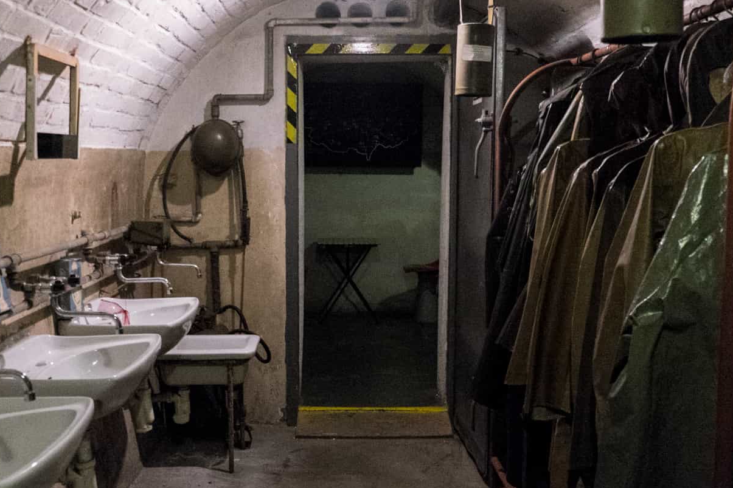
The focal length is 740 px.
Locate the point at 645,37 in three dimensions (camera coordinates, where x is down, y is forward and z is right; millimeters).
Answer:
(-432, 1580, 582)

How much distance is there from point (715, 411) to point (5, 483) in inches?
56.7

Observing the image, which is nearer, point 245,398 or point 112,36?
point 112,36

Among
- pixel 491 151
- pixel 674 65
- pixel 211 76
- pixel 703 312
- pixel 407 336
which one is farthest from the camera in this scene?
pixel 407 336

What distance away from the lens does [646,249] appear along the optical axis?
1671mm

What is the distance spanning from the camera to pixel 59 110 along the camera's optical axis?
284 cm

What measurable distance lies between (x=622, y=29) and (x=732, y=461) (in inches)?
34.9

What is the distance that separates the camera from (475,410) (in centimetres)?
387

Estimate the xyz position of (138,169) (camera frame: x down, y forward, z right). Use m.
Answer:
(-0.43, 4.26, -1.32)

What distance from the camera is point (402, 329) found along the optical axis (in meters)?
6.88

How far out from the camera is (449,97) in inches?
180

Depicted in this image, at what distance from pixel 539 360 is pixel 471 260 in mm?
1945

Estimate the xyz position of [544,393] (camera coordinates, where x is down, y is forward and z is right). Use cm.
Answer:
(42, 210, 50)

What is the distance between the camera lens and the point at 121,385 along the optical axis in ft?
7.66

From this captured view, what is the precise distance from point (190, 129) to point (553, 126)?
7.70 feet

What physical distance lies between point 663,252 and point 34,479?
141 centimetres

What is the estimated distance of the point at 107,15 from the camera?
2785 millimetres

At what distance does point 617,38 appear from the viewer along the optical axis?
1602 millimetres

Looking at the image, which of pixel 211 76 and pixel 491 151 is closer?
pixel 491 151

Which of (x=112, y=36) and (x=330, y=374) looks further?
(x=330, y=374)

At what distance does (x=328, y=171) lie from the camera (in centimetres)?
729

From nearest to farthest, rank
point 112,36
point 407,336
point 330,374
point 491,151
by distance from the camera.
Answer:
point 112,36, point 491,151, point 330,374, point 407,336

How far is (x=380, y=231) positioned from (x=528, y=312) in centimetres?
514
